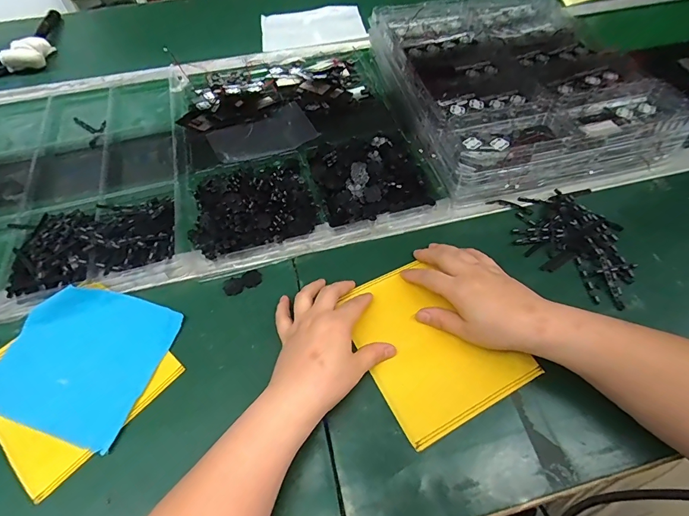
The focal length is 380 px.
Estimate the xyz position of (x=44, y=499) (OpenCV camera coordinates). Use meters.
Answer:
(-0.261, 0.210, 0.350)

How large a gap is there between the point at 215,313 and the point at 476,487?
31.2 cm

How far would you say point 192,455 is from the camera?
0.374 m

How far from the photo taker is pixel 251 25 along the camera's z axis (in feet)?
3.375

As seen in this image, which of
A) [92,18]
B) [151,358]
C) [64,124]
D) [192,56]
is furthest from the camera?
[192,56]

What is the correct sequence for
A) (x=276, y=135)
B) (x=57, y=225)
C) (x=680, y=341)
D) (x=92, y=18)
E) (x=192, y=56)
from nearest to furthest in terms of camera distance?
1. (x=680, y=341)
2. (x=57, y=225)
3. (x=276, y=135)
4. (x=92, y=18)
5. (x=192, y=56)

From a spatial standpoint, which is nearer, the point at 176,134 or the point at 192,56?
the point at 176,134

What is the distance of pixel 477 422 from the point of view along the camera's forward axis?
14.30 inches

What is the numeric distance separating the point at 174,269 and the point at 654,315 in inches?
21.49

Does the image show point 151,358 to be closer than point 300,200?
Yes

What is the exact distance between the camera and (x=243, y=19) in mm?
1013

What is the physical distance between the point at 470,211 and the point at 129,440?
0.456 meters

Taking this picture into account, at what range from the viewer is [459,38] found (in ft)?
2.162

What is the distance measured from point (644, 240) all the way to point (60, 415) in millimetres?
681

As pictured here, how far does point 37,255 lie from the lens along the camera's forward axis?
46.3 cm

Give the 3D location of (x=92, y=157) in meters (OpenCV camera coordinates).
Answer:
(-0.387, -0.155, 0.599)

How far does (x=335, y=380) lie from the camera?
333 millimetres

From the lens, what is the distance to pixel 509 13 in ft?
2.369

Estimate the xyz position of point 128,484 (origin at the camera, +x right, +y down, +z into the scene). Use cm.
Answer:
(-19.2, 20.1, 35.4)

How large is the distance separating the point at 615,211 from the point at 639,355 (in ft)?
0.787

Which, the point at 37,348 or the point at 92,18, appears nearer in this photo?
the point at 37,348

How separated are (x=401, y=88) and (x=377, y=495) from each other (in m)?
0.550

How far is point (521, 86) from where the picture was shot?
0.573m
